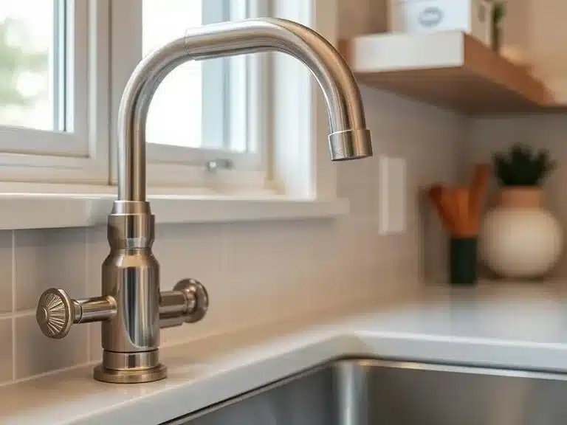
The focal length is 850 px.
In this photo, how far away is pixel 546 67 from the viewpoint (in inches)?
74.9

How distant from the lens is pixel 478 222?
5.95 ft

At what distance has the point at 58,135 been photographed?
0.95 metres

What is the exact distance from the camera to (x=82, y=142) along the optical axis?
98 cm

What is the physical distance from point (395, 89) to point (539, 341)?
2.32 ft

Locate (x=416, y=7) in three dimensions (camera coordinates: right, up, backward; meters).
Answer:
(0.24, 0.36, -1.50)

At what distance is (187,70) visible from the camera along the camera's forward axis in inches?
49.5

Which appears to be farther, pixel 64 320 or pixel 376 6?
pixel 376 6

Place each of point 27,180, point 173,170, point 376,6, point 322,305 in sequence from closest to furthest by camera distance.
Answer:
1. point 27,180
2. point 173,170
3. point 322,305
4. point 376,6

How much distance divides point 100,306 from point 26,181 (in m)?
0.22

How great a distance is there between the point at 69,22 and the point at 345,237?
65 cm

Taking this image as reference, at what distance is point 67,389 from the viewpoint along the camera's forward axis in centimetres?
77

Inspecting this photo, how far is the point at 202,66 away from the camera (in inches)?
51.1

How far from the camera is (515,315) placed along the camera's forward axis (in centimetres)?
128

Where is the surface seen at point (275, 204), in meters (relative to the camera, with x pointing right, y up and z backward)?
(-0.01, 0.01, -1.16)

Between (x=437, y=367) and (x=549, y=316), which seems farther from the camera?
(x=549, y=316)

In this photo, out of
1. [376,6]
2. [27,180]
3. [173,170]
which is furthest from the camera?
[376,6]

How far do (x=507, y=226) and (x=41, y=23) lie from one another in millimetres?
1185

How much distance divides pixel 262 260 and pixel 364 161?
40 centimetres

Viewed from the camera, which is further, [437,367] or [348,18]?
[348,18]

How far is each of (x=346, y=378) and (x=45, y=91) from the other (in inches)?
19.7

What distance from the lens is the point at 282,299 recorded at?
125cm

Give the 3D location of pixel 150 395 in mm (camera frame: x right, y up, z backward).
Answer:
(-115, -158, -730)
